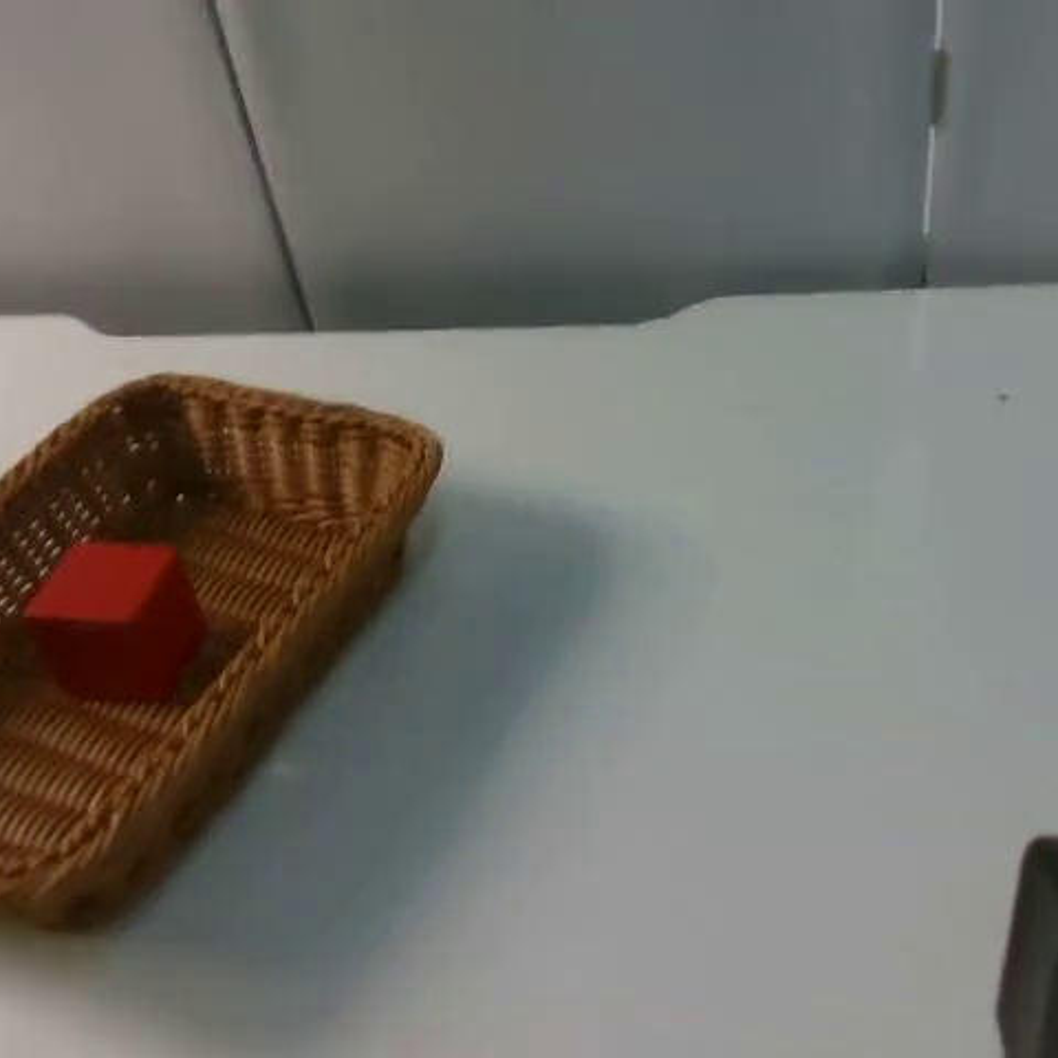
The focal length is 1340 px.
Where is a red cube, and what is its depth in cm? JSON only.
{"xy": [117, 618], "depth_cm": 57.7}
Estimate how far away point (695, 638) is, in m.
0.618
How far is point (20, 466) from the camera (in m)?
0.661
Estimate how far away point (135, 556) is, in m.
0.606
